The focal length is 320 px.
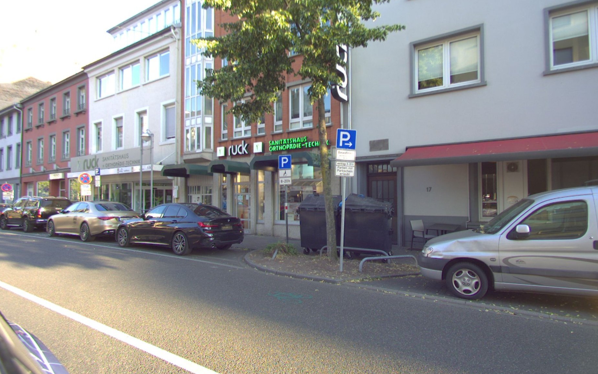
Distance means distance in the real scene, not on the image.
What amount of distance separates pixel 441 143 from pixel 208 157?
9.71 meters

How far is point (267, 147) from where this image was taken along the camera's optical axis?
1302 centimetres

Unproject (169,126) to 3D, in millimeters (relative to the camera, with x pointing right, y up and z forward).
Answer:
(-6803, 3063, 16972)

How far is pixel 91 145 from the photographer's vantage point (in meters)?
21.1

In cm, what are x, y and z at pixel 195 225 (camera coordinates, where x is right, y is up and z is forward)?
(-277, -101, 864)

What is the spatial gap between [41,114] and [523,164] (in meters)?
32.6

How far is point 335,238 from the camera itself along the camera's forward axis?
753 cm

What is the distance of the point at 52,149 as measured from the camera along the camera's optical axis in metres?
24.9

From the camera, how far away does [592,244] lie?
4242 mm

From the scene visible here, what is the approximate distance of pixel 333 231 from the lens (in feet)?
24.7

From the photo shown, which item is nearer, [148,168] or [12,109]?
[148,168]

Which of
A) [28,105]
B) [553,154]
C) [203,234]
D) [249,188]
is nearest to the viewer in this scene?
[553,154]

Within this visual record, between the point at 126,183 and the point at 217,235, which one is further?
the point at 126,183

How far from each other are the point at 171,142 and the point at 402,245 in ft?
40.4

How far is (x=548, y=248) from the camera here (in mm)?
4452

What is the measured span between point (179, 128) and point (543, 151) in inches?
578

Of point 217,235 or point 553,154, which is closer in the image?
point 553,154

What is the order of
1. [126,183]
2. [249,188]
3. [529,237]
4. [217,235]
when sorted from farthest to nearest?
[126,183]
[249,188]
[217,235]
[529,237]

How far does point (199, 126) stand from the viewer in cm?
1475

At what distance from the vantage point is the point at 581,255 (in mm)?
4313

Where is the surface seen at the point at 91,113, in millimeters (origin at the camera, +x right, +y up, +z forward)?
(-13611, 4649, 21197)

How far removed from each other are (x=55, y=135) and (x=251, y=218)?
20.3 m

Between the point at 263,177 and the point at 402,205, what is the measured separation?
612 cm
